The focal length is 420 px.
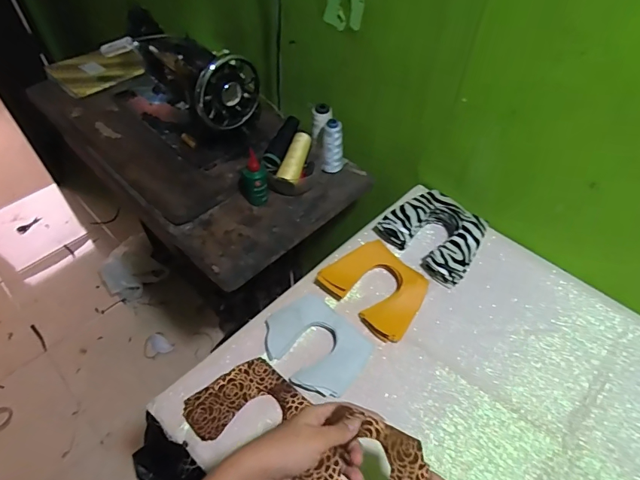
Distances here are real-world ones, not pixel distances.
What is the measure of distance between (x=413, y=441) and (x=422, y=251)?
0.380m

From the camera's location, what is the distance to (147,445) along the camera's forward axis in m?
1.187

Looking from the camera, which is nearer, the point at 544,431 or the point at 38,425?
the point at 544,431

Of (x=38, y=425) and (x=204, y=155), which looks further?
(x=38, y=425)

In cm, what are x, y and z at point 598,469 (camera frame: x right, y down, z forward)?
(34.8, 28.6, 52.6)

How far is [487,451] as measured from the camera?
538 millimetres

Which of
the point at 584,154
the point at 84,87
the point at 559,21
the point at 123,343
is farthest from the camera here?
the point at 123,343

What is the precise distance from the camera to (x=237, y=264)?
0.729m

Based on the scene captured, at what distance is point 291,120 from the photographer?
856 mm

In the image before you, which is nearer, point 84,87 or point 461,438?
point 461,438

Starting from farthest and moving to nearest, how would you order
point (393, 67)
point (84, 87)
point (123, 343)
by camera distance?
point (123, 343)
point (84, 87)
point (393, 67)

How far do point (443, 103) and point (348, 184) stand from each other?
23.9cm

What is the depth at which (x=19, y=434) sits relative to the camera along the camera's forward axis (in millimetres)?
1275

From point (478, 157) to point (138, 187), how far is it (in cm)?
65.9

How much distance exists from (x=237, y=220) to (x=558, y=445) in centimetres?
61.3

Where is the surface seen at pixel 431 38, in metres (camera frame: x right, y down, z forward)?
(0.177, -0.321, 0.671)

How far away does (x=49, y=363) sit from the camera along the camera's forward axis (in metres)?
1.429

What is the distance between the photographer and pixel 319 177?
34.90 inches

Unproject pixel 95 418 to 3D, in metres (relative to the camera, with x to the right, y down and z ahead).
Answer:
(-0.697, 0.555, 1.307)

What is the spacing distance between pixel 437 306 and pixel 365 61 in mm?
482

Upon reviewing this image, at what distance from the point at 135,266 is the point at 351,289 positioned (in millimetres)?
1111

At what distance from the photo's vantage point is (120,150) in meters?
0.907

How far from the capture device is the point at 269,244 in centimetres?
77.2
